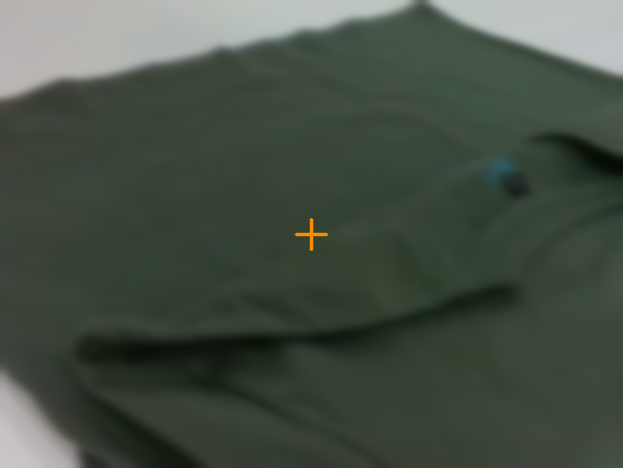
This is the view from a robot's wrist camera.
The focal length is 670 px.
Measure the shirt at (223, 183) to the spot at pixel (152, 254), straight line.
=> About 0.077m.
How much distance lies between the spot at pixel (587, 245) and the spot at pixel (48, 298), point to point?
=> About 0.275m.
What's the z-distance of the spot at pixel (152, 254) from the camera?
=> About 0.327m.
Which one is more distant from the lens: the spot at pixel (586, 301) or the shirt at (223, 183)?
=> The shirt at (223, 183).
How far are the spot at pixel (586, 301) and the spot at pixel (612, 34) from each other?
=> About 0.447m.
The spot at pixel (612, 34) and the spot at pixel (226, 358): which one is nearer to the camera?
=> The spot at pixel (226, 358).
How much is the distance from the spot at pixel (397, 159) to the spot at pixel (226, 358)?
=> About 0.204m.
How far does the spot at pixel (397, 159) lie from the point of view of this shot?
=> About 0.428m.
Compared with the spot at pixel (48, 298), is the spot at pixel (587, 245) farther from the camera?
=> Yes.
